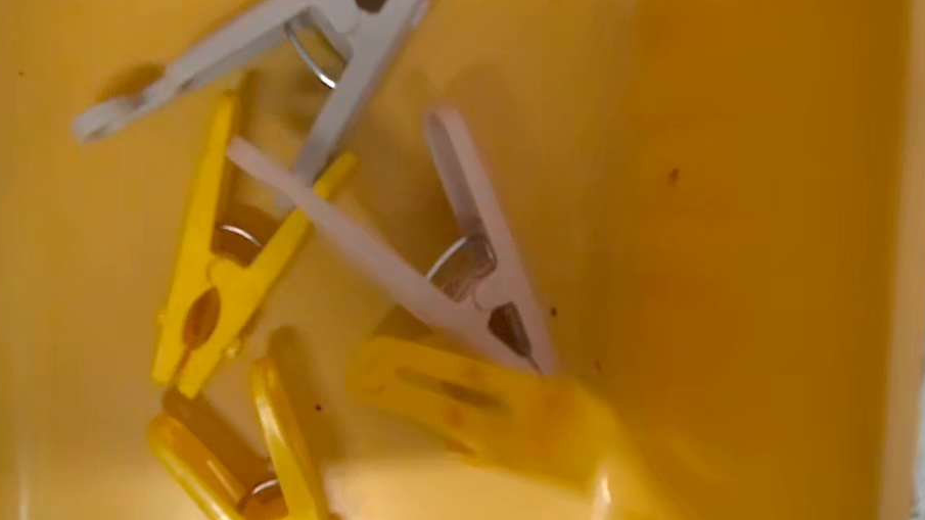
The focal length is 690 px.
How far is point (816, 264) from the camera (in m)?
0.104
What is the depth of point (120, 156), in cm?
14.3
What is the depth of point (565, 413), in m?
0.152
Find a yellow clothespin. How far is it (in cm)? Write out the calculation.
Location: (218, 290)
Edges: (182, 236), (289, 263)
Span in pixels = sqrt((289 - 182)^2 + (263 - 236)^2) = 110 px
Physical span: about 2.2 cm
Distance = focal length * physical span / span in pixels = 690 * 2.2 / 110 = 13.8 cm
